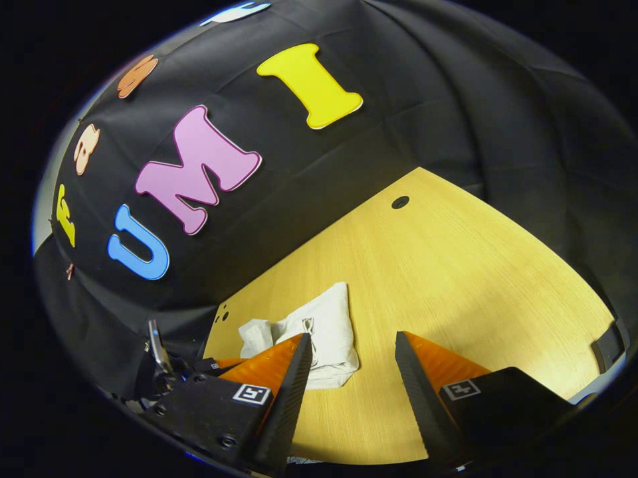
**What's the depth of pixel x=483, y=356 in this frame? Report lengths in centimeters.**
16.8

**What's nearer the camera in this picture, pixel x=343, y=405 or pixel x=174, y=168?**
pixel x=343, y=405

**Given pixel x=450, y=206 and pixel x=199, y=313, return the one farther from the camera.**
pixel x=199, y=313

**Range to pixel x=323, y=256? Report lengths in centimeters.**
67.3

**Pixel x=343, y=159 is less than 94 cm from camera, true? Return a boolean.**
true

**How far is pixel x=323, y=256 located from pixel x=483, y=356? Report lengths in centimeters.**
54.9

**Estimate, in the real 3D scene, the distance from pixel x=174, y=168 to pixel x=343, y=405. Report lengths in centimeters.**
83.2

